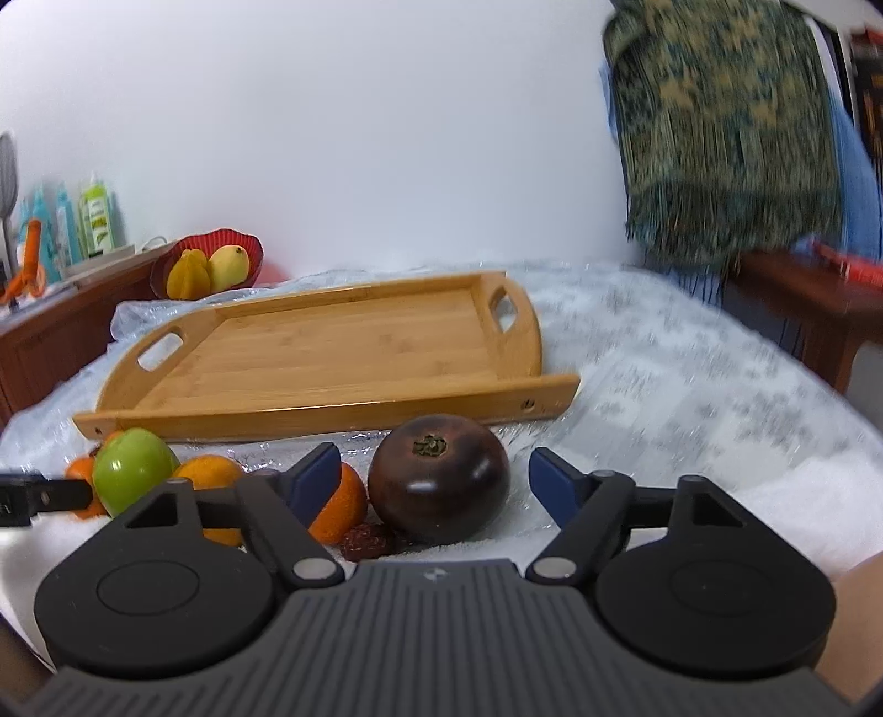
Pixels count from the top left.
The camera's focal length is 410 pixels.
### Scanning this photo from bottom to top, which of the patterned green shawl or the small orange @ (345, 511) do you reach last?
the patterned green shawl

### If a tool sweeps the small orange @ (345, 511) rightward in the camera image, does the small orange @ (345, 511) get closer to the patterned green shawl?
yes

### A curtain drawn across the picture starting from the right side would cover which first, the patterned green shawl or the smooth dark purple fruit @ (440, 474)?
the patterned green shawl

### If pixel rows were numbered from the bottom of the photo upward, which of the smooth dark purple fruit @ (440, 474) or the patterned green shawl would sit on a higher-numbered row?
the patterned green shawl

